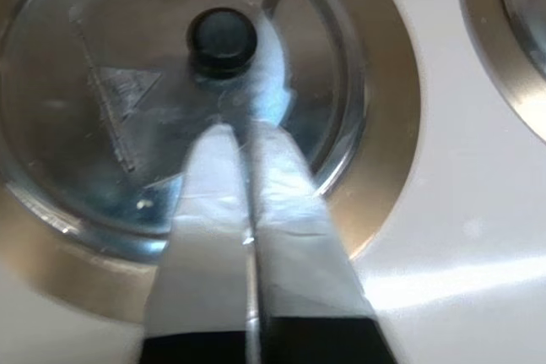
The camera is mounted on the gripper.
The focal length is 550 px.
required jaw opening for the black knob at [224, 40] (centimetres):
4.2
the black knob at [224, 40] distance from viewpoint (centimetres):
33.4
